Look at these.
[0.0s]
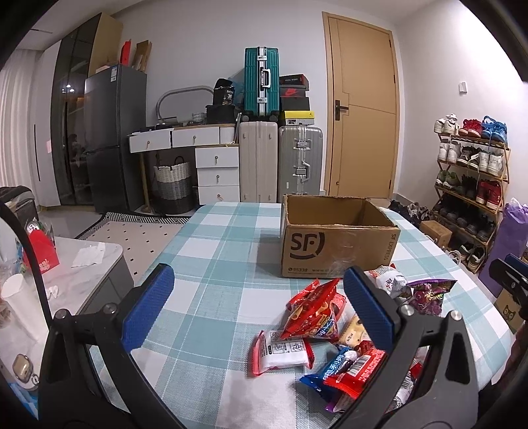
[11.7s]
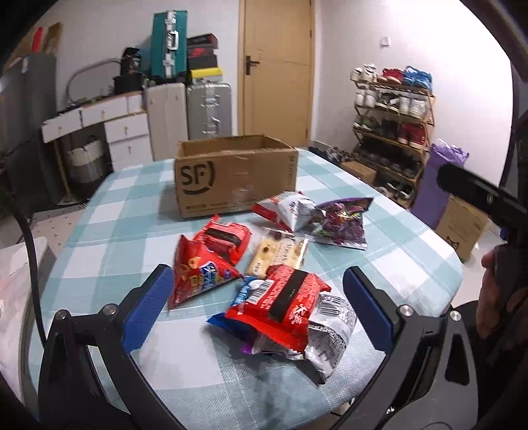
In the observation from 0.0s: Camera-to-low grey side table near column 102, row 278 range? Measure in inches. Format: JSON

{"answer_in": 18.1}

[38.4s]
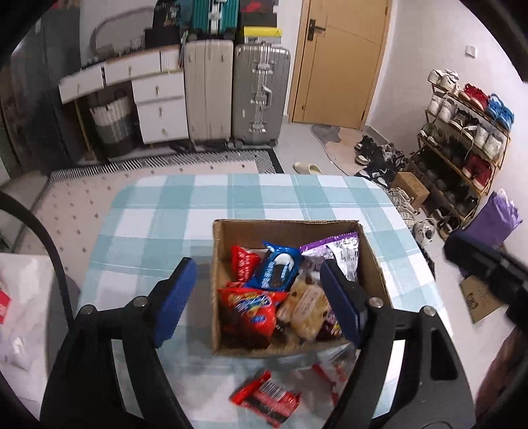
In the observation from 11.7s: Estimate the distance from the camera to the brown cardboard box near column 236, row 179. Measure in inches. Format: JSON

{"answer_in": 14.3}

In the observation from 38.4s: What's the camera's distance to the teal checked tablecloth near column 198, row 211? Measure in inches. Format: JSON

{"answer_in": 17.7}

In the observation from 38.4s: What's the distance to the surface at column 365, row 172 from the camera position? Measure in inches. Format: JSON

{"answer_in": 63.6}

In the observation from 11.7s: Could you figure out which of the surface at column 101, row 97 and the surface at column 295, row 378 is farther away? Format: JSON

{"answer": "surface at column 101, row 97"}

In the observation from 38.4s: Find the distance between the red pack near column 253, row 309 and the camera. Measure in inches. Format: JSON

{"answer_in": 8.5}

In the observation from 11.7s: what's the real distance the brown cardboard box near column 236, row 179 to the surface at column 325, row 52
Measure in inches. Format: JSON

{"answer_in": 114.5}

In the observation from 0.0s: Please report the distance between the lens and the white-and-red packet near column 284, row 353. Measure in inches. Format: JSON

{"answer_in": 8.0}

